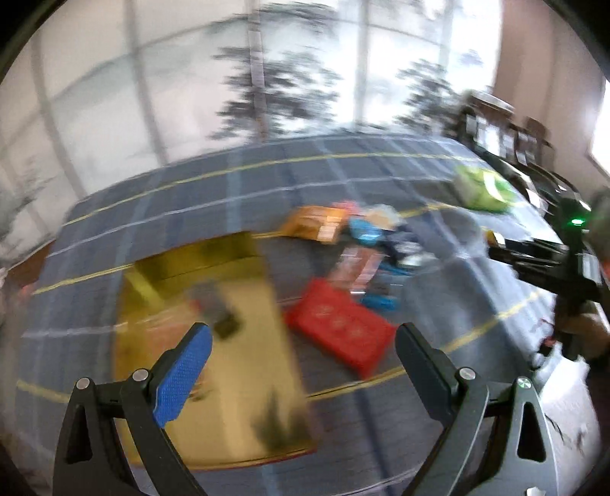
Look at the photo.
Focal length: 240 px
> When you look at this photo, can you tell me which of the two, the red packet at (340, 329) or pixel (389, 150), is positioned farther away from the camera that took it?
Pixel (389, 150) is further away.
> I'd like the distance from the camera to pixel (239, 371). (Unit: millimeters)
Maybe 212 millimeters.
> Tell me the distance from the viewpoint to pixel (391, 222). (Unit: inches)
12.8 inches from the camera.
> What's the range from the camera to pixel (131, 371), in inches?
I'd estimate 6.9 inches.
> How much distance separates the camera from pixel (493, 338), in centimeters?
It's 21.5 centimeters away.
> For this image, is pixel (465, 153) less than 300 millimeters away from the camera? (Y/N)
N
